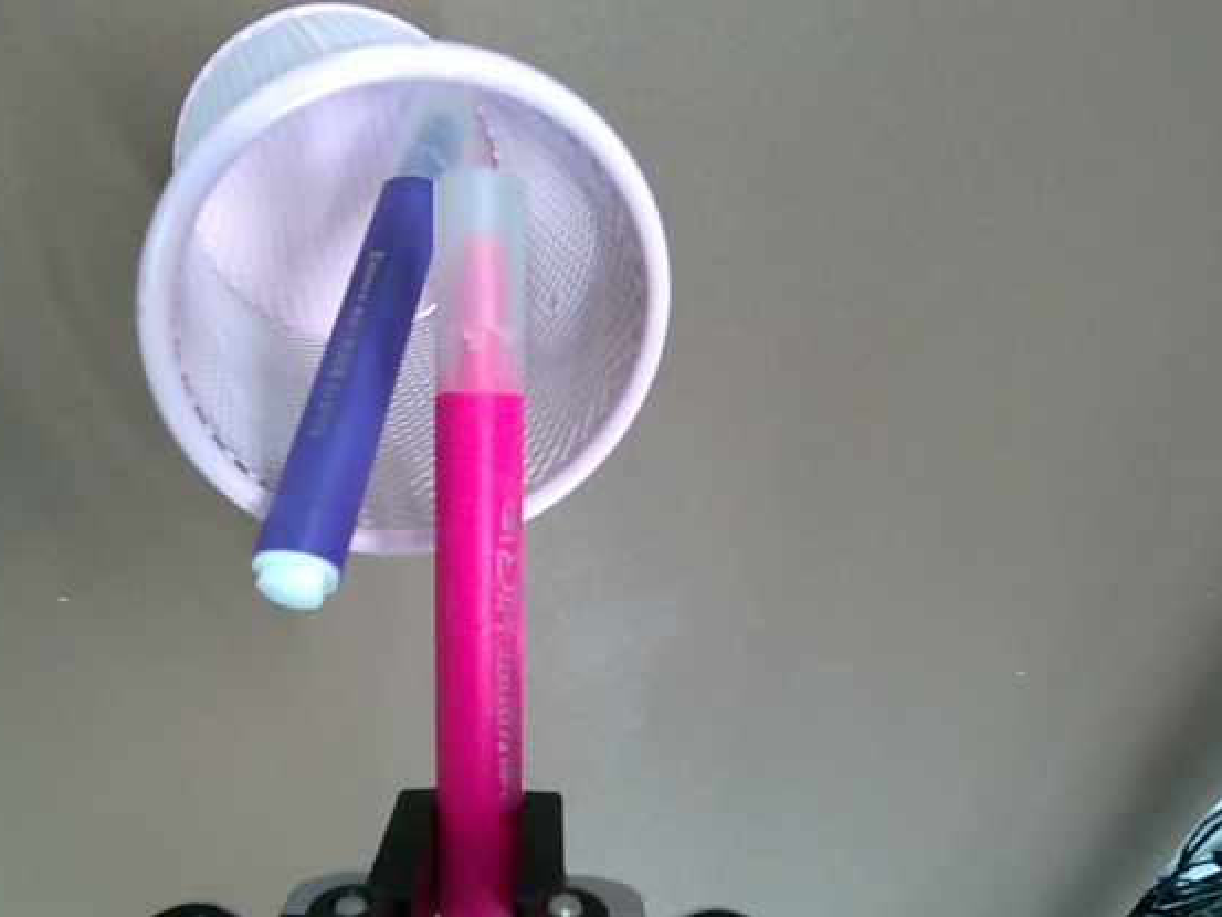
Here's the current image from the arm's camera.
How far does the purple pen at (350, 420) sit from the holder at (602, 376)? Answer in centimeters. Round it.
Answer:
5 cm
